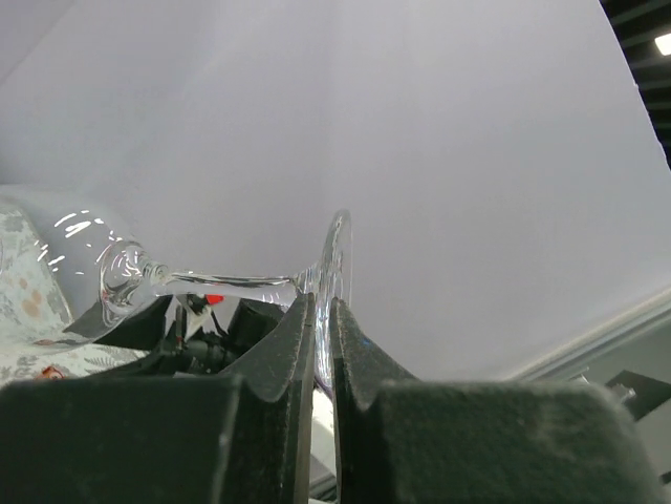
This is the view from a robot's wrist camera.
Seen from the camera, of the point at (368, 473) and the point at (361, 103) the further one is the point at (361, 103).
